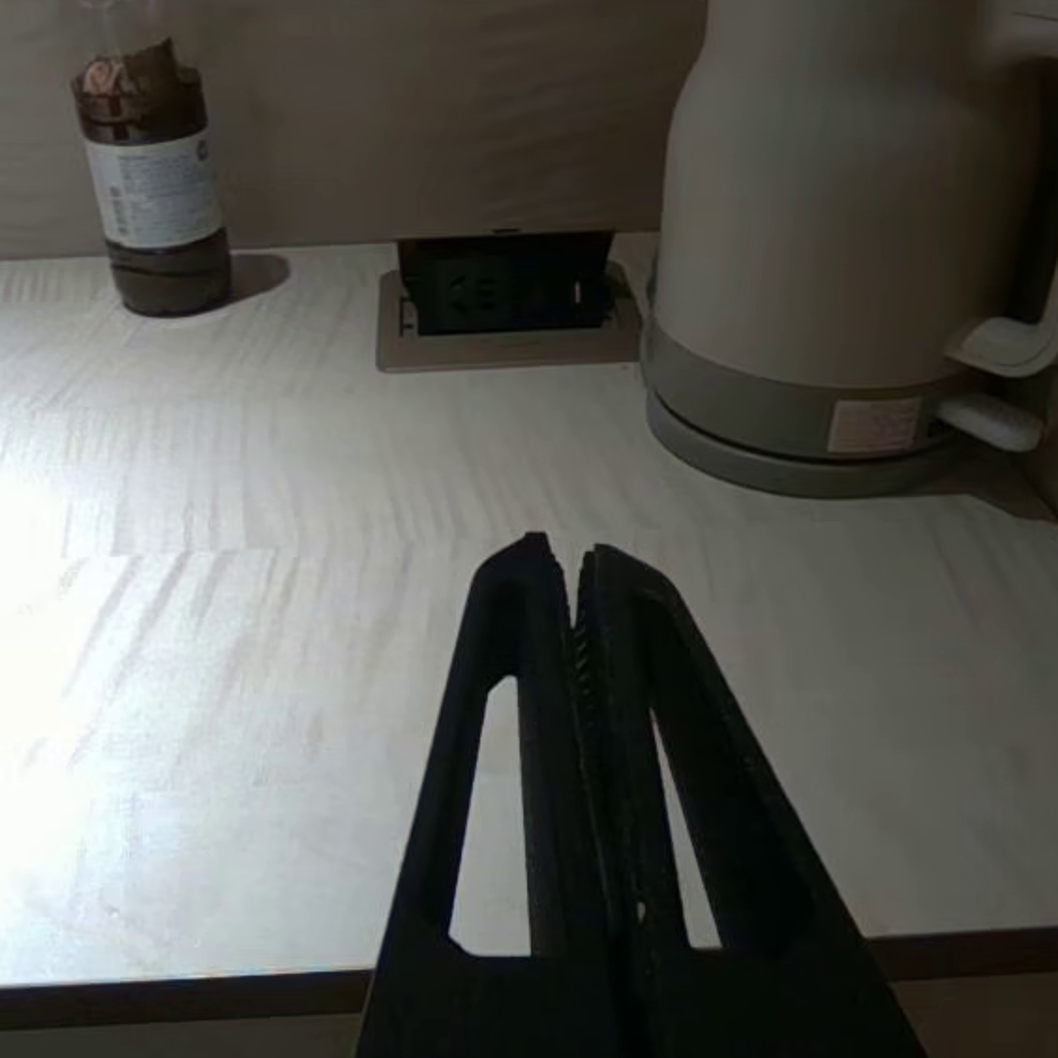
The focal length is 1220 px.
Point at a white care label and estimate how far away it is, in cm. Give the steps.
Position in the image: (158, 207)
Edge pixels: (99, 200), (213, 179)
Apparent size = √((213 - 99)² + (200 - 179)²) = 116 px
Actual size ≈ 5.9 cm
Depth = focal length · actual size / apparent size = 1220 · 5.9 / 116 = 62.1 cm
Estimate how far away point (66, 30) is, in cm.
58.6
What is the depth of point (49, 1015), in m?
0.323
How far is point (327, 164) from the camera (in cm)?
70.2
